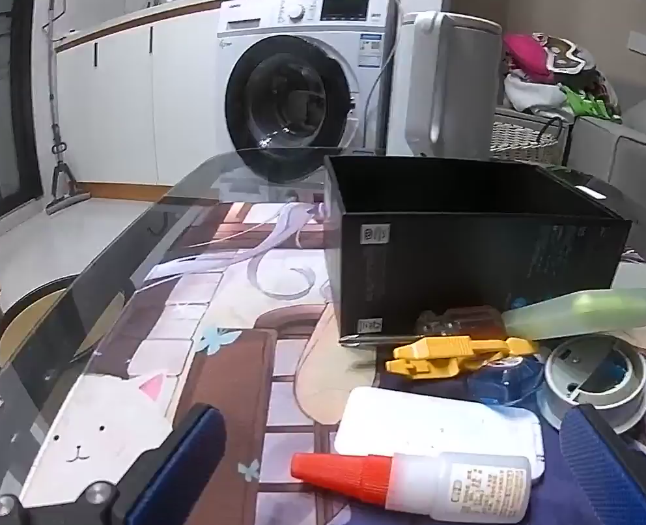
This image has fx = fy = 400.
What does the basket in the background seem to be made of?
It seems to be made of woven wicker or a similar woven material.
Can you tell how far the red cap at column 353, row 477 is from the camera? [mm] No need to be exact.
122 mm
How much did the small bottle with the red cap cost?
Can't tell from the photo
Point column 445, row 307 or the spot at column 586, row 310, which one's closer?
The spot at column 586, row 310
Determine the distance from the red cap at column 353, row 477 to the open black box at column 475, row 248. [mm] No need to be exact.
120 mm
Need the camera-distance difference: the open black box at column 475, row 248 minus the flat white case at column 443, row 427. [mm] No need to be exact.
34 mm
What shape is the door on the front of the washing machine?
Round
